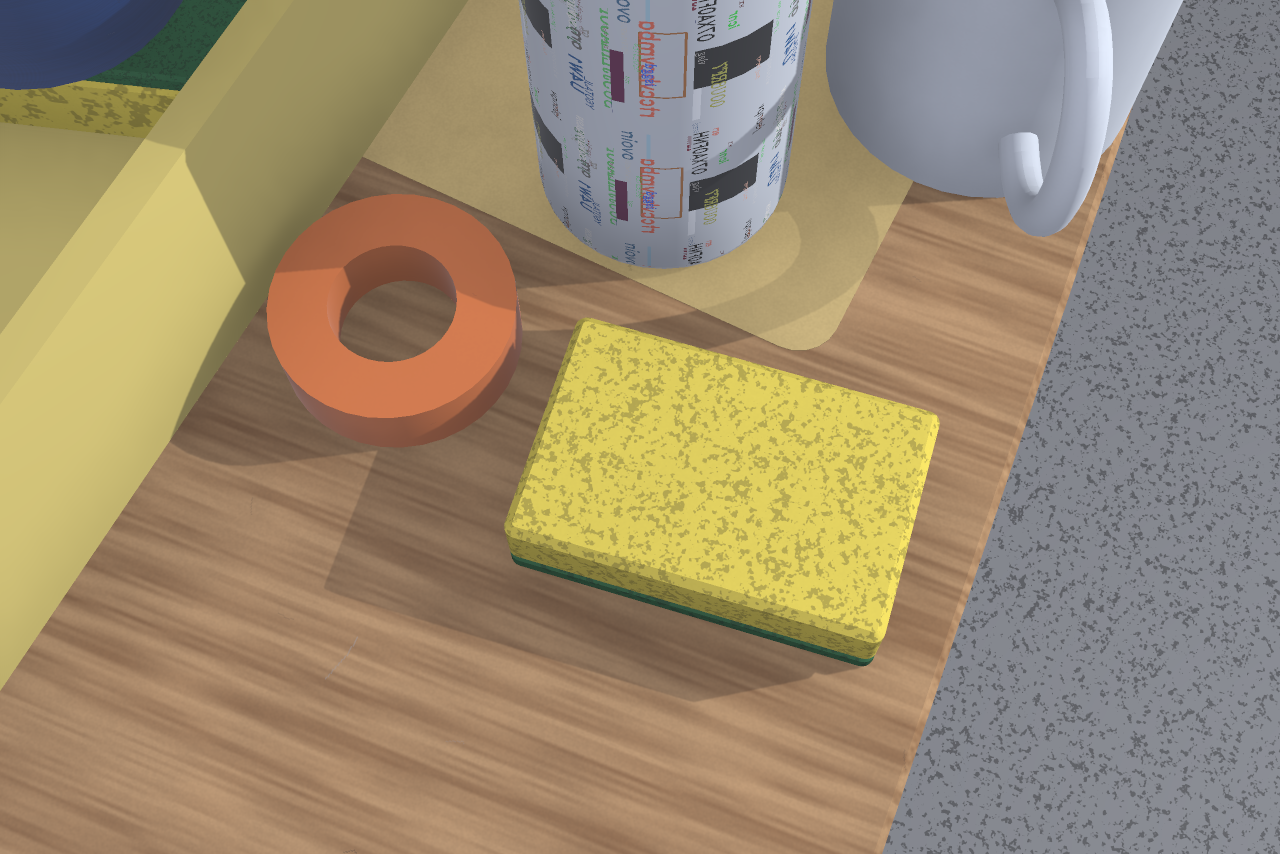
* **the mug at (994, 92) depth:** 0.392 meters
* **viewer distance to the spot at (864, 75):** 0.418 meters
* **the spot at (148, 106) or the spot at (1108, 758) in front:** The spot at (148, 106)
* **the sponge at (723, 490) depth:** 0.379 meters
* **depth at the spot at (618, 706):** 0.385 meters
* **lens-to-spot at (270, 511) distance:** 0.404 meters
